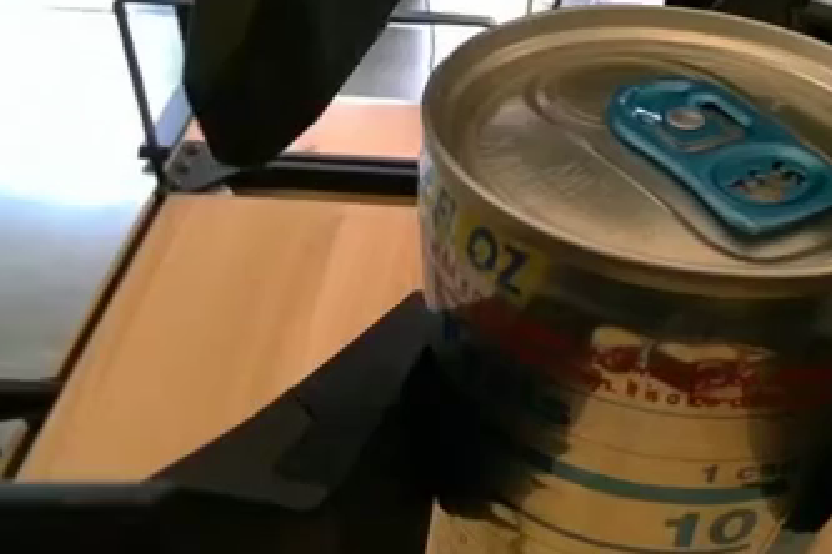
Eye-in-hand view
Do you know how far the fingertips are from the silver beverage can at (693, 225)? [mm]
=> 36 mm
